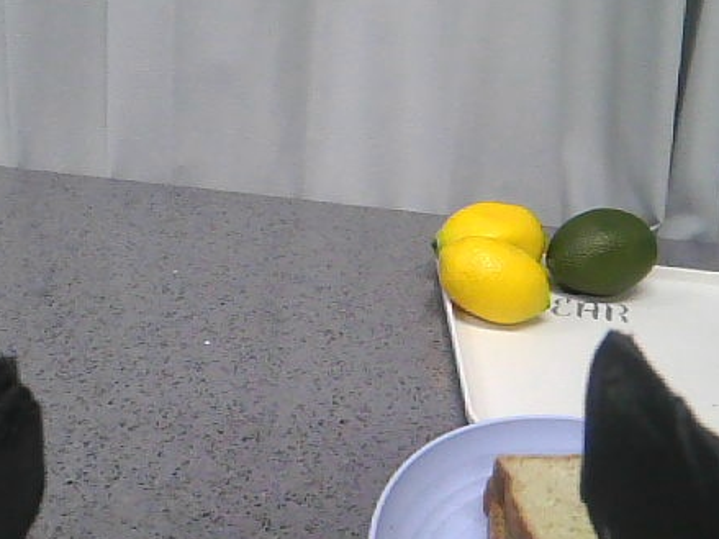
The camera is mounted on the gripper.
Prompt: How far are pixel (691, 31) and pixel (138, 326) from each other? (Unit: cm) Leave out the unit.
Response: 50.9

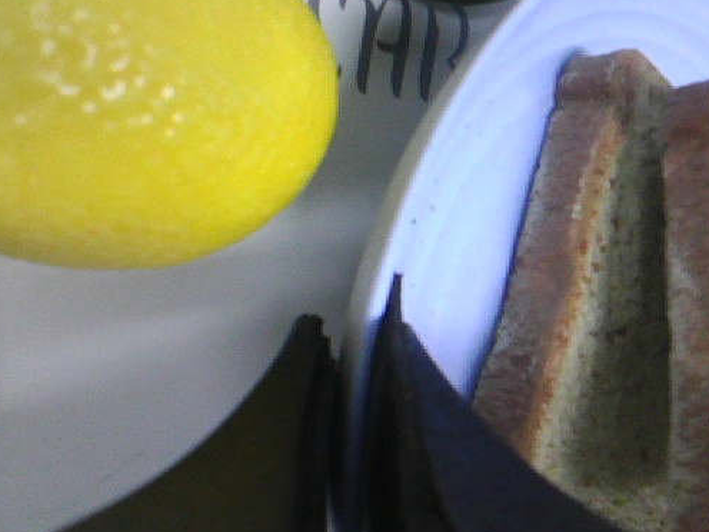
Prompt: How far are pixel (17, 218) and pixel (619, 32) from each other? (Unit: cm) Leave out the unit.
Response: 15.2

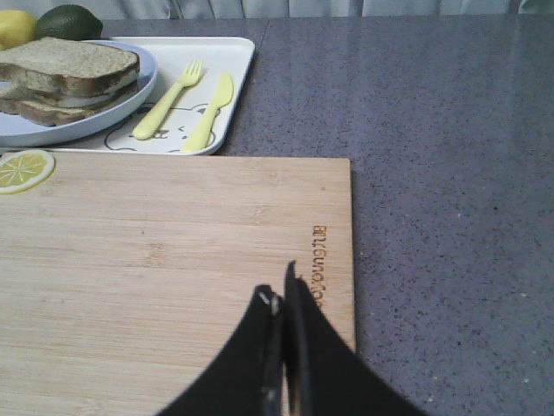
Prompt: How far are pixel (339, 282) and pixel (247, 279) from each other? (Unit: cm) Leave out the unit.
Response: 6.3

